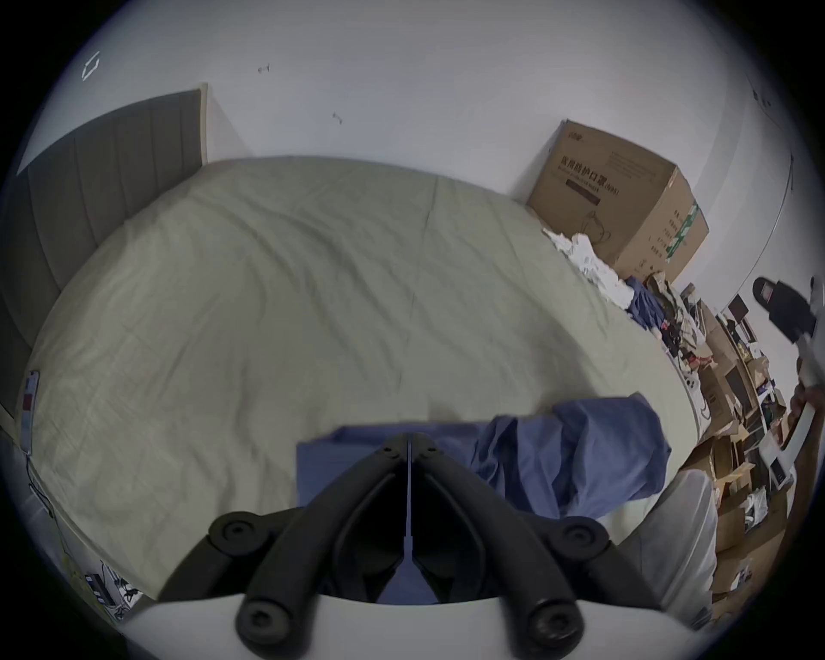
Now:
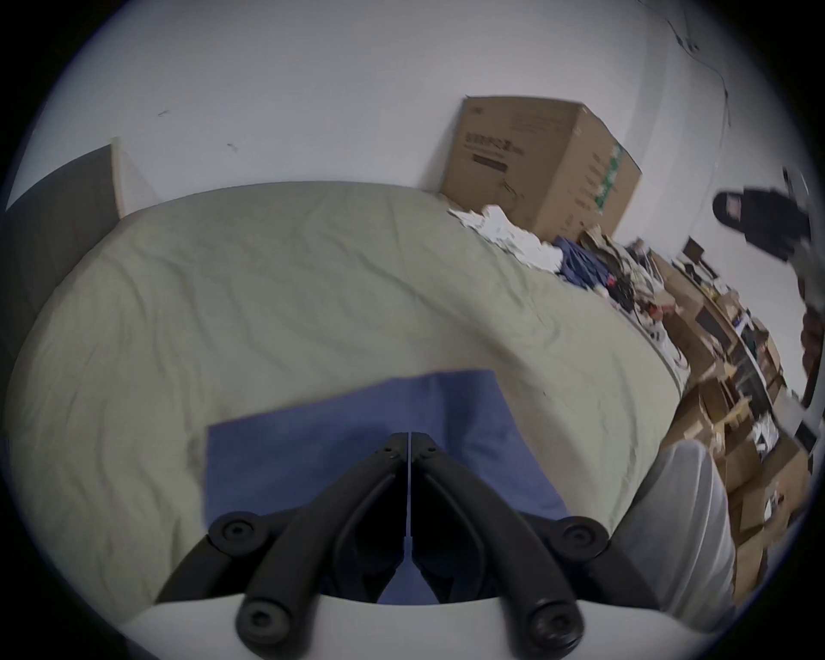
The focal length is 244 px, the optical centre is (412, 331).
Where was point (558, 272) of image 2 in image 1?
[627, 309]
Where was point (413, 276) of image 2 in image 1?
[535, 294]
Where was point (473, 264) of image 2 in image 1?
[571, 291]
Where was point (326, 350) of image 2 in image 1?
[492, 348]
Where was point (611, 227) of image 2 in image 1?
[673, 275]
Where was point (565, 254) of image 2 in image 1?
[635, 294]
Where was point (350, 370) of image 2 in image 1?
[512, 367]
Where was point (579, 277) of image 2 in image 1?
[641, 317]
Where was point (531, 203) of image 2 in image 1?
[616, 242]
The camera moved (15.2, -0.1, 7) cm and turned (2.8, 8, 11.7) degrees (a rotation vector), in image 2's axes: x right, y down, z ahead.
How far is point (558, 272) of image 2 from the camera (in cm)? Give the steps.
Match in image 1: (627, 309)
Lens distortion: too large to triangulate
Depth ≈ 57.6 cm
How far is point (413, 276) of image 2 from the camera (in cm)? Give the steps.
Match in image 1: (535, 294)
Lens distortion: too large to triangulate
Depth ≈ 37.8 cm
